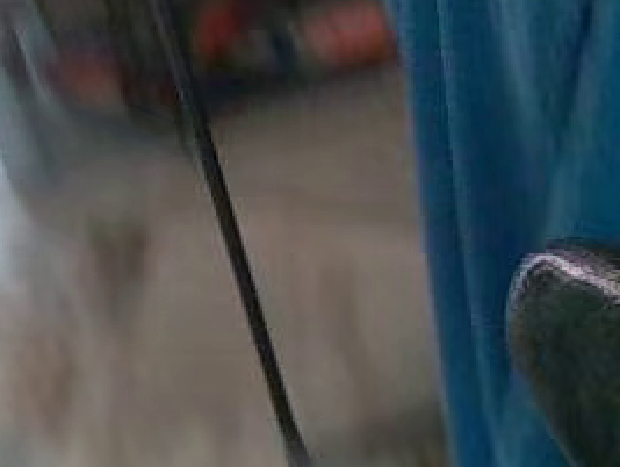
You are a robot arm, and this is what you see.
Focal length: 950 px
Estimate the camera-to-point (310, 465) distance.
About 38.5 inches
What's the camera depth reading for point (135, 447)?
About 41.8 inches
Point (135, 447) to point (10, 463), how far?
About 5.8 inches
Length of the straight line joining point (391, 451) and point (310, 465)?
About 3.8 inches
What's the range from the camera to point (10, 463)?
About 41.8 inches
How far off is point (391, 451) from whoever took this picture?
About 40.4 inches
